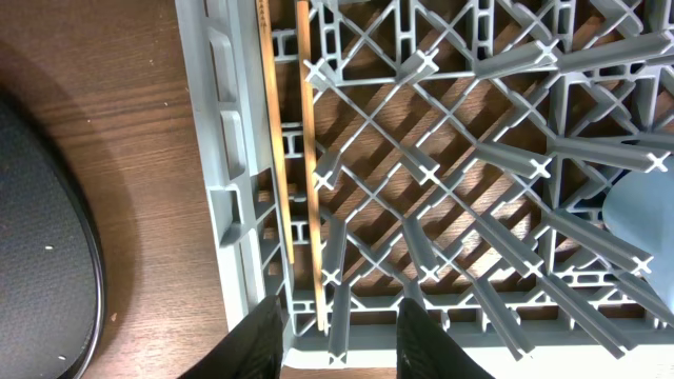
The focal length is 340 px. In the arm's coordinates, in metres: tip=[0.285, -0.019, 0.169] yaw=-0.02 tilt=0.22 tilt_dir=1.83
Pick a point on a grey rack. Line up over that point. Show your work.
Grey rack: at (220, 211)
Where the gripper would land: (349, 185)
Gap right in the image ≈ -0.065 m
Gap up in the image ≈ 0.005 m (as if seen from straight overhead; perspective puts the point's pixel below the landing spot)
Image right, in the arm's axes = (cos(yaw), sin(yaw)) = (cos(-0.02), sin(-0.02)) = (1.000, -0.020)
Image up, in the arm's axes = (-sin(yaw), cos(yaw)) = (0.020, 1.000)
Move = gap right * image right + gap up * image up = -0.065 * (1.000, -0.020) + 0.005 * (0.020, 1.000) = (-0.065, 0.006) m
Goal = tip + move = (0.285, -0.019) + (-0.065, 0.006) = (0.220, -0.013) m
Length of the move = sqrt((-0.065)^2 + 0.006^2) = 0.065 m
Already lined up (within 0.02 m)? 0.065 >= 0.02, so no
